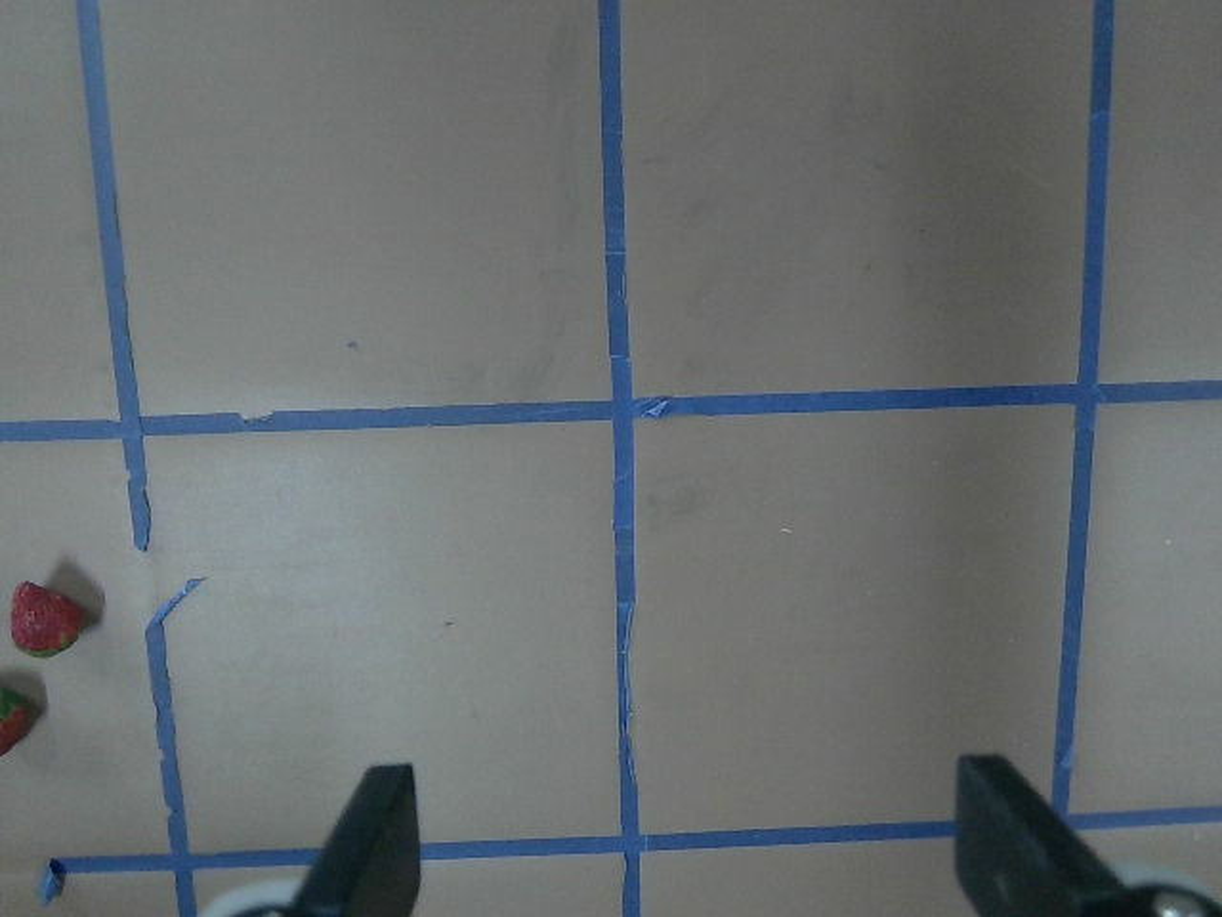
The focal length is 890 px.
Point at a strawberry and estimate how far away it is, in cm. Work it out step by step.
Position in the image: (48, 621)
Edge pixels: (31, 654), (55, 592)
Size in the image = √((55 - 31)² + (654 - 592)²) = 66 px
Real size ≈ 3.2 cm
Distance = focal length × real size / size in the image = 890 × 3.2 / 66 = 43.2 cm
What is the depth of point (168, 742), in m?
0.464
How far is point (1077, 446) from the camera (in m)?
0.451
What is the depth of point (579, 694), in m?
0.465
